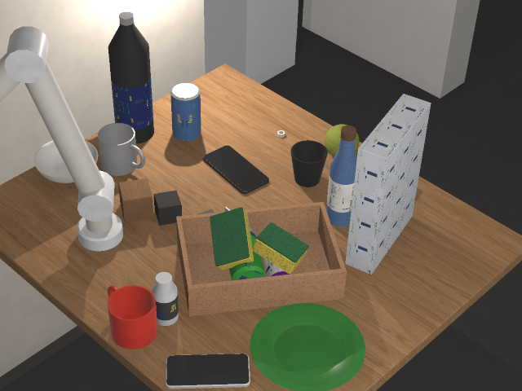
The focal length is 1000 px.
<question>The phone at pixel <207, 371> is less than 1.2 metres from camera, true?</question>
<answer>No</answer>
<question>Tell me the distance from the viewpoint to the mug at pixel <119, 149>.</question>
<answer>2.1 metres</answer>
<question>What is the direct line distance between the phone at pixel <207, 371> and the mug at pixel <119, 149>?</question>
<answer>0.6 metres</answer>
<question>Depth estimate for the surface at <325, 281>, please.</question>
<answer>1.9 metres</answer>
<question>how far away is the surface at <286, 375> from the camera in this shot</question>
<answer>1.8 metres</answer>
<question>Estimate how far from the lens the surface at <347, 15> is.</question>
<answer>3.7 metres</answer>
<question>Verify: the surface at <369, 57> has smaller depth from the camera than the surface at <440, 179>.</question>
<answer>No</answer>
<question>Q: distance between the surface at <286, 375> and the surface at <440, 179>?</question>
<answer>1.6 metres</answer>
